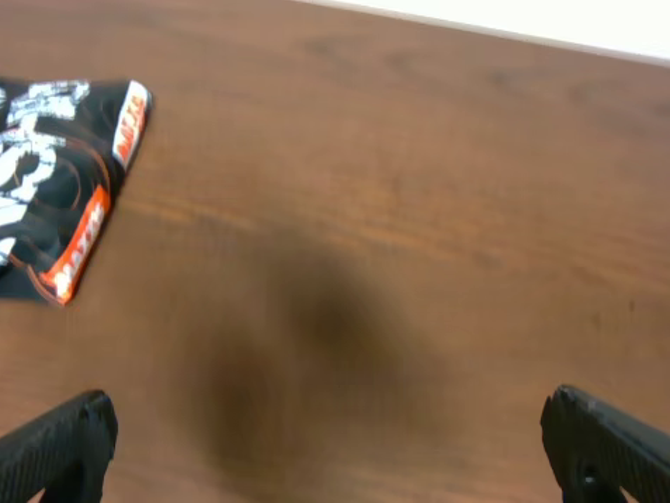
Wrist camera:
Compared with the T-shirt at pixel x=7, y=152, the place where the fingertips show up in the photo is lower.
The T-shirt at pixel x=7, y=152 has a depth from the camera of 302 mm.
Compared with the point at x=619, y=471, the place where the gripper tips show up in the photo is higher.
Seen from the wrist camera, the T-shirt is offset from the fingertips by 216 mm to the left.
